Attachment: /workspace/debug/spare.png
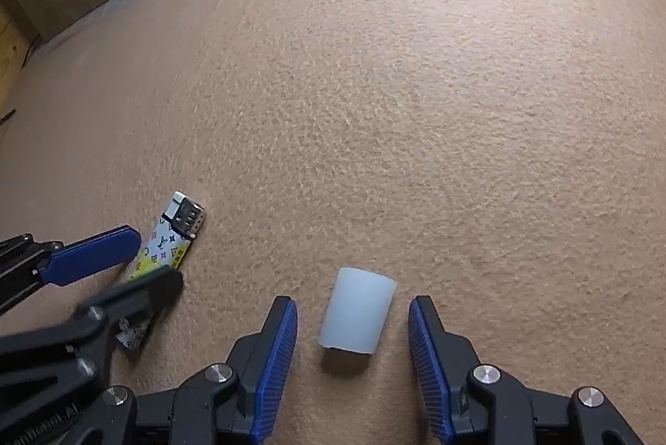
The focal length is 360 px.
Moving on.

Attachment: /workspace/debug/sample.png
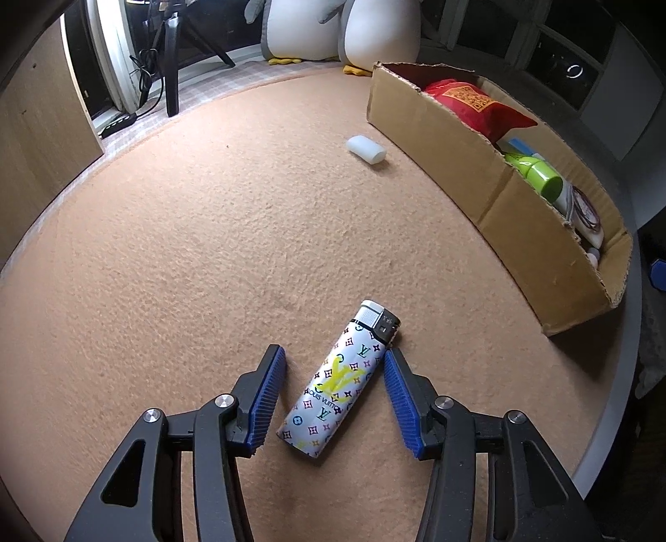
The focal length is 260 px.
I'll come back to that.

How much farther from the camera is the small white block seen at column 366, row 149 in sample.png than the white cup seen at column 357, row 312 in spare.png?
6.5 cm
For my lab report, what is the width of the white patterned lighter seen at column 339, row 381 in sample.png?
2.3 cm
